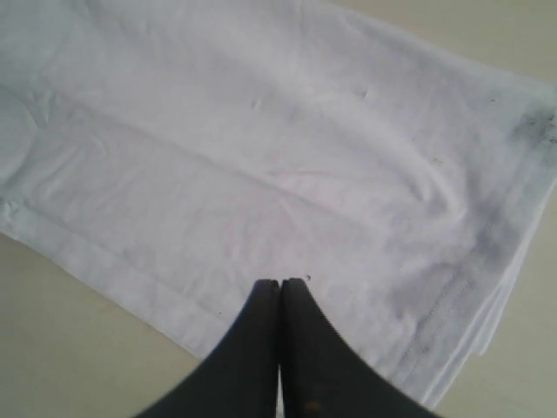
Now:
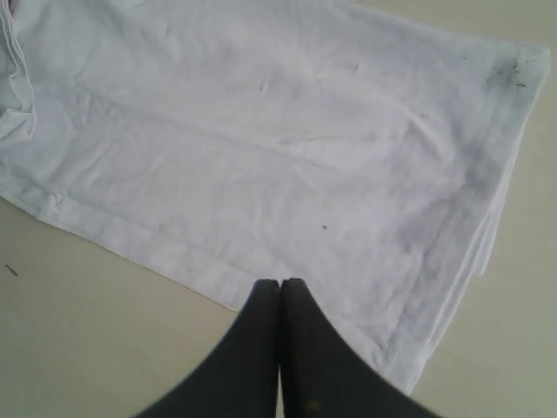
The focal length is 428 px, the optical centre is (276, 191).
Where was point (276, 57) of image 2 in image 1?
[274, 71]
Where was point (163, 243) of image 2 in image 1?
[125, 272]
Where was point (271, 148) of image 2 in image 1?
[257, 178]
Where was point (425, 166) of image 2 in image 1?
[430, 221]
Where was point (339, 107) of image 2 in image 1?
[341, 139]
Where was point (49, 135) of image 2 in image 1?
[8, 134]
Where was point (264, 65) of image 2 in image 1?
[259, 80]
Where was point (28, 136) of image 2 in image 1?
out of view
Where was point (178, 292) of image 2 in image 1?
[137, 329]
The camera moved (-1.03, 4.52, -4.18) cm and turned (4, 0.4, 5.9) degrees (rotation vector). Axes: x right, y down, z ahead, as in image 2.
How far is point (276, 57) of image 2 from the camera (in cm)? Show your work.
Same point in image 1: (274, 71)
Lens distortion: small
Without the rotation = (274, 71) rotated by (-4, -0.4, -5.9) degrees = (260, 104)
Shift in y = 104 − 57 = 47 px
Pixels from centre = 104 − 191 = -87 px
Depth = (focal length × move down − pixels from centre × move ahead) ÷ shift = (428 × 4.52 − (-87) × (-4.18)) ÷ 47 = (1934.56 − 363.66) ÷ 47 = 1570.9 ÷ 47 = 33.4 cm
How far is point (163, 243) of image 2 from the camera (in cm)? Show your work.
Same point in image 1: (125, 272)
Lens distortion: small
Without the rotation = (125, 272) rotated by (-4, -0.4, -5.9) degrees = (130, 319)
Shift in y = 319 − 243 = 76 px
Pixels from centre = 319 − 191 = 128 px
Depth = (focal length × move down − pixels from centre × move ahead) ÷ shift = (428 × 4.52 − 128 × (-4.18)) ÷ 76 = (1934.56 − (-535.04)) ÷ 76 = 2469.6 ÷ 76 = 32.5 cm
